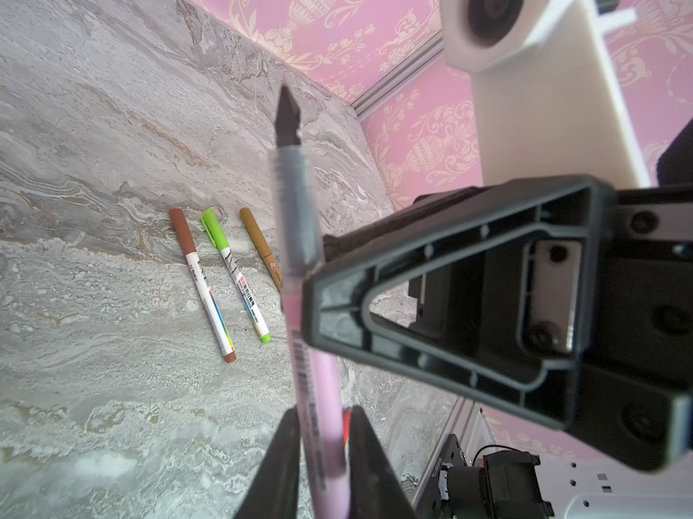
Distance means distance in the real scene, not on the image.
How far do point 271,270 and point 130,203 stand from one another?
149 mm

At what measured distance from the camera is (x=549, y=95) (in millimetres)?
100

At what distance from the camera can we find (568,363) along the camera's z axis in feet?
0.272

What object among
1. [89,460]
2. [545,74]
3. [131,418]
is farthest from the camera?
[131,418]

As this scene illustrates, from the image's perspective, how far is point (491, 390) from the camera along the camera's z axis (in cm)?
8.1

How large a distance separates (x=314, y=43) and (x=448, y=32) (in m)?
0.582

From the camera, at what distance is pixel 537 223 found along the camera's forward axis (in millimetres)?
77

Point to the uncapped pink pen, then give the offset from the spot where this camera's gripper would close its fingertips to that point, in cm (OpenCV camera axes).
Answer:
[317, 404], offset (0.0, -1.7, -2.7)

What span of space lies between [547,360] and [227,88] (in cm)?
45.4

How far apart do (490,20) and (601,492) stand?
1.551 feet

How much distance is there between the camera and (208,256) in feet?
0.923

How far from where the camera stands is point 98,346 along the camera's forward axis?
0.189 meters

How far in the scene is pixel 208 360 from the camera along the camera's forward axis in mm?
248

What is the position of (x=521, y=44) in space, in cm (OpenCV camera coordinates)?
(5.2, -6.1, 9.2)

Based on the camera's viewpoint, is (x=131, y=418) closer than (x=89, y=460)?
No

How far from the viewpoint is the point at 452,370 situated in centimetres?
7.8

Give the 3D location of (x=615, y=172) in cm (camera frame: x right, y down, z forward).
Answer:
(8.3, -2.5, 9.7)

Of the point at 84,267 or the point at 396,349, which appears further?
the point at 84,267
